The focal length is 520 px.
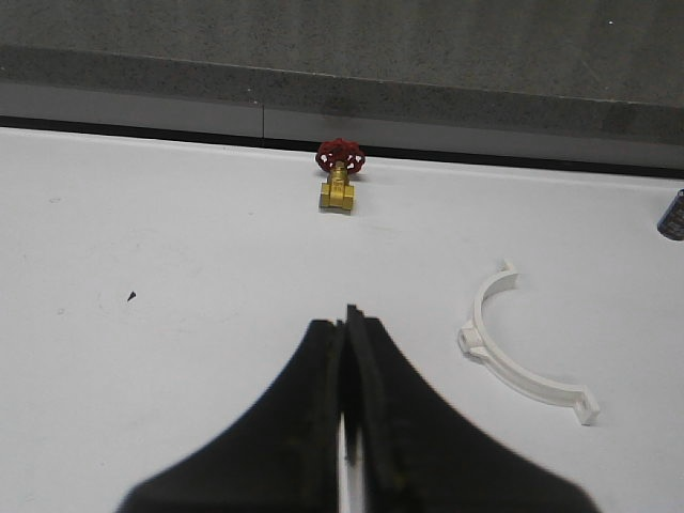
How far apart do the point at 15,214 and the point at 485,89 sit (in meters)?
0.47

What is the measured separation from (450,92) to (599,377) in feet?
1.01

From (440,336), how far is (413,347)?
0.03 metres

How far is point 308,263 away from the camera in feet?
1.55

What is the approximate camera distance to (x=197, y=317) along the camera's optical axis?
1.361 ft

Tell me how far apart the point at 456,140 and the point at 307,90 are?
0.18m

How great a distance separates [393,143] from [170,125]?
25.1cm

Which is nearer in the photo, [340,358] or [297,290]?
[340,358]

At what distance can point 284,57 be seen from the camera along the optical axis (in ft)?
1.84

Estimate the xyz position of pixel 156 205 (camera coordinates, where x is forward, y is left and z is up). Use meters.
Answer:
(0.509, 0.180, 0.026)

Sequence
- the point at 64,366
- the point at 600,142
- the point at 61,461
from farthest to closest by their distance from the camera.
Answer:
the point at 600,142 > the point at 64,366 > the point at 61,461

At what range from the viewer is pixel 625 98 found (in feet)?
1.84

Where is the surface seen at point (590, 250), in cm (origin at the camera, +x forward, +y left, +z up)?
(52.2, -24.5, -1.8)

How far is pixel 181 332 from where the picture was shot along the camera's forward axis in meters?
0.40

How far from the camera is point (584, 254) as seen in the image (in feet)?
1.69

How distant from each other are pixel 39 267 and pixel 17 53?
23.4 centimetres

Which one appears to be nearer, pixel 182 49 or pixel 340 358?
pixel 340 358

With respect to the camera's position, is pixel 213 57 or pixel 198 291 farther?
pixel 213 57

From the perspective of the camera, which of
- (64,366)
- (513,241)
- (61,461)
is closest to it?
(61,461)

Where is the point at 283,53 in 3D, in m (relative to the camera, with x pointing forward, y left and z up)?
(0.565, 0.064, 0.192)

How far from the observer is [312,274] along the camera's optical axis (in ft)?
1.52

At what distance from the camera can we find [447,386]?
15.43 inches

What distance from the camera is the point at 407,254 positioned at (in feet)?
1.62
